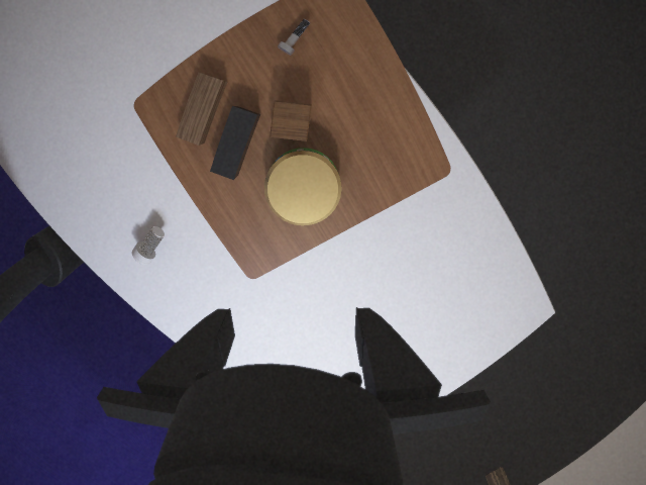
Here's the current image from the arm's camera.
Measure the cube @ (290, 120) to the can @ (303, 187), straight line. Roughly 0.073 m
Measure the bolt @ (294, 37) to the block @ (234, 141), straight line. Roughly 0.132 m
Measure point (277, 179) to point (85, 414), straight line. Roughly 0.504 m
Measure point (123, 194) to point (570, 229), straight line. Roughly 1.751 m
